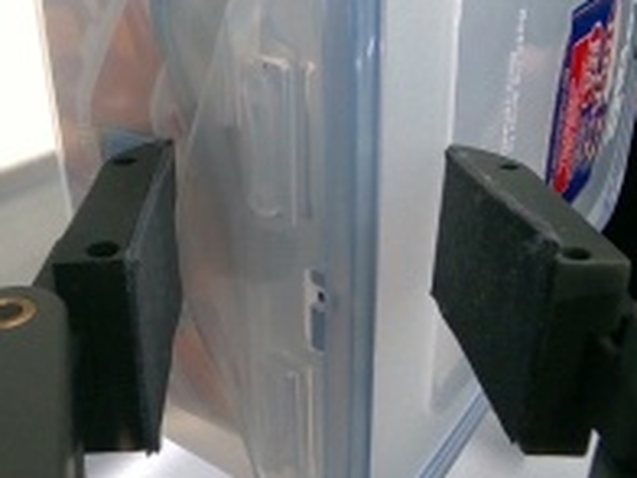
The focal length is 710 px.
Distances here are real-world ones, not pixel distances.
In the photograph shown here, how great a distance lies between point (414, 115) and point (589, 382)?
53 mm

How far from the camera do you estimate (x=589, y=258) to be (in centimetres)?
8.0

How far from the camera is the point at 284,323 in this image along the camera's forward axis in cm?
12.0

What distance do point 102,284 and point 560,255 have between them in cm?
5.1

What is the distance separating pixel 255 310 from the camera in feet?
0.408

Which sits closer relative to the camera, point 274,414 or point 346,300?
point 346,300

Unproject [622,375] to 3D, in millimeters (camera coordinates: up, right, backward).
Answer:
(-14, 32, -77)

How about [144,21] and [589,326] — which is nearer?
[589,326]

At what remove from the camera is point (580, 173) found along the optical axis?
0.232m

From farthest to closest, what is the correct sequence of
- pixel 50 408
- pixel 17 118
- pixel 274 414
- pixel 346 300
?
pixel 17 118, pixel 274 414, pixel 346 300, pixel 50 408

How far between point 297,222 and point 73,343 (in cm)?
4.1

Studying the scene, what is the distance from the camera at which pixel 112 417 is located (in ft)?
0.275

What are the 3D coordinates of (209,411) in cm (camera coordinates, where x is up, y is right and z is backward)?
(-3.7, -2.4, -15.2)

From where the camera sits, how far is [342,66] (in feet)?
0.310

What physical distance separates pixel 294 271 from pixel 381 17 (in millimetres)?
41

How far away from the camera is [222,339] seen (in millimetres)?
136

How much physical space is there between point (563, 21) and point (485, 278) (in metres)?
0.118

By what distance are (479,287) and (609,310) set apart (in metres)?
0.020

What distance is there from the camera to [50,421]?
0.059m

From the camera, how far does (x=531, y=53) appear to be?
178 millimetres

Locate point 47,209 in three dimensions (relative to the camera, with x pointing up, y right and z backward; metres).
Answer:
(0.017, -0.155, -0.391)

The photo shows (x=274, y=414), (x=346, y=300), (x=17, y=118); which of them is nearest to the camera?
(x=346, y=300)
